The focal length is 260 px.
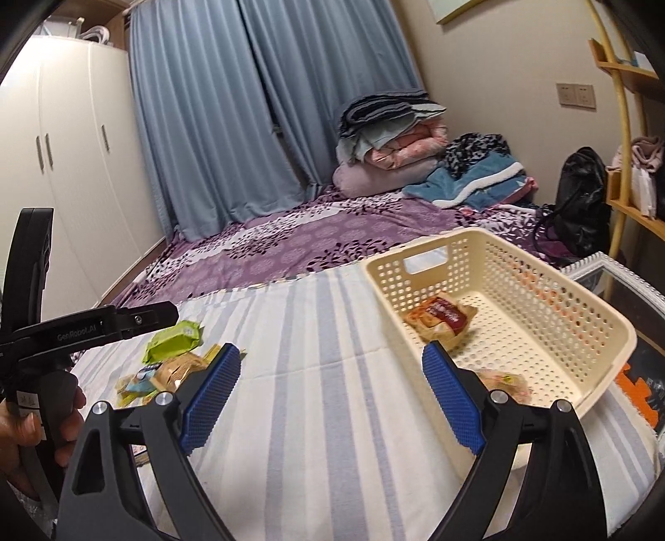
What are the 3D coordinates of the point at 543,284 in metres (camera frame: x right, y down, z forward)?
(0.236, 0.012, 0.214)

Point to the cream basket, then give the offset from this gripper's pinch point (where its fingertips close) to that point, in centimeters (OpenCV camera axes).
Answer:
(540, 291), offset (23.6, -1.7, 8.9)

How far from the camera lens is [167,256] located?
131.8cm

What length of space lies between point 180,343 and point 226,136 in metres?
1.304

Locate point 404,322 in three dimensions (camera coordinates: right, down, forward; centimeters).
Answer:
(10.4, 6.9, 35.3)

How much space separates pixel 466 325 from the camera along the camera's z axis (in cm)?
26.9

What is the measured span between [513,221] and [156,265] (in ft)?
5.601

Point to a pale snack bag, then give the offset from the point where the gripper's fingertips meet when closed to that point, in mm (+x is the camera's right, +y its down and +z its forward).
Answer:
(505, 383), offset (142, 53, 32)

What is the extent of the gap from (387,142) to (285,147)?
59.1 centimetres

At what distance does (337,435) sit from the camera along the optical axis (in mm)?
226

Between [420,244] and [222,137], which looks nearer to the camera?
[420,244]

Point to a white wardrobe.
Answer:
[71,158]

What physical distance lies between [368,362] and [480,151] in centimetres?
107.4

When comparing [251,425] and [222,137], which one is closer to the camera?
[251,425]

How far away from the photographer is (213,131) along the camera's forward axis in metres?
1.227

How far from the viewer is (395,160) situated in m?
1.142

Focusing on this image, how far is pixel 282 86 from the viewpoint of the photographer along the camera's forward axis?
3.723ft

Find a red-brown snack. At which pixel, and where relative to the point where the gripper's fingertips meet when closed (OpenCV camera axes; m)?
[441,318], offset (0.131, 0.017, 0.157)

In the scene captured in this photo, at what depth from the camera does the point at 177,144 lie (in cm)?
120.6

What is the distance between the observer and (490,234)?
30.2 centimetres

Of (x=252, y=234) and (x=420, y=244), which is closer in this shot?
(x=420, y=244)
